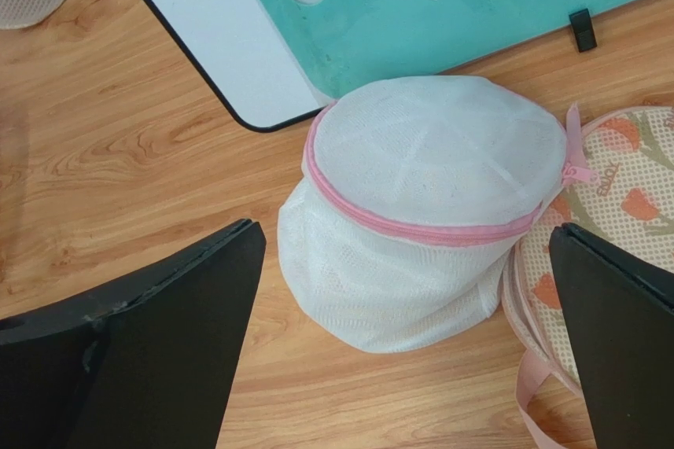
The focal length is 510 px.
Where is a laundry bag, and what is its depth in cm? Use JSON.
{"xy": [434, 150], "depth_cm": 28.1}
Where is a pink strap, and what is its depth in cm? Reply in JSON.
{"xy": [532, 370], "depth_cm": 32.4}
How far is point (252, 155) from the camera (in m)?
0.45
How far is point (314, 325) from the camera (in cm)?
38.8
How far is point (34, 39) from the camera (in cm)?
59.4
